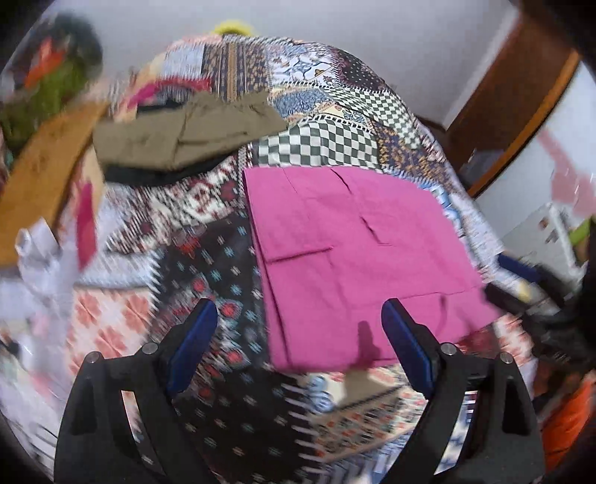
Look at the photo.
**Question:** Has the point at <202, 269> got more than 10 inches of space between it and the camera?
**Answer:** Nope

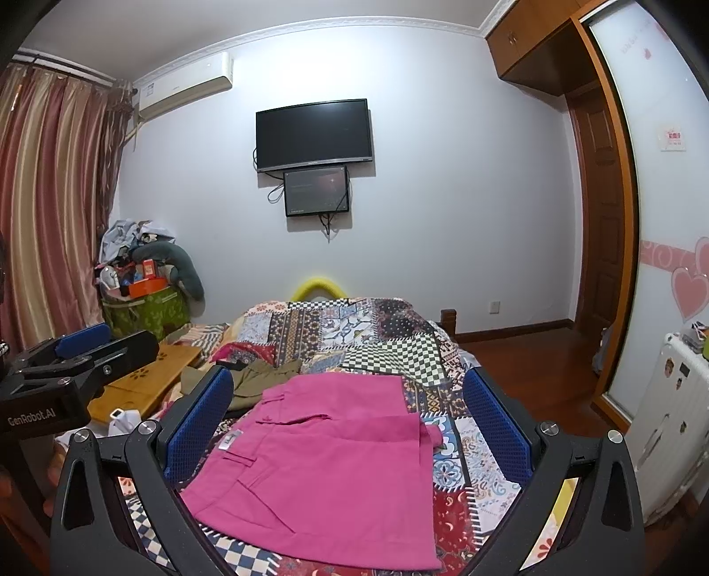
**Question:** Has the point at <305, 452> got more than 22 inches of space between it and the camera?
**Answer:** Nope

